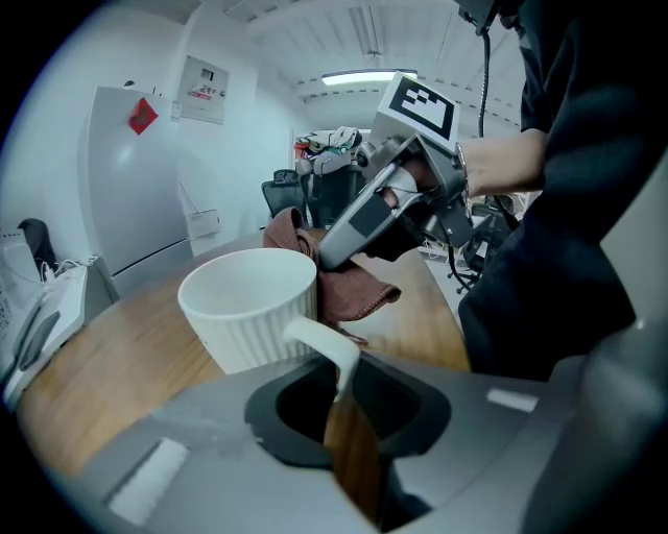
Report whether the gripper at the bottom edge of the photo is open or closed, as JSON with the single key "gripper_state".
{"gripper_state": "closed"}
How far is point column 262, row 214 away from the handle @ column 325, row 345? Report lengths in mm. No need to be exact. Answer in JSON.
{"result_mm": 2076}
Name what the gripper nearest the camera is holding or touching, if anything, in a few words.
The handle of a white cup
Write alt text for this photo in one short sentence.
A gripper holds a white ribbed cup by its handle over a wooden table while a second, hand-held gripper holds a brown cloth against it.
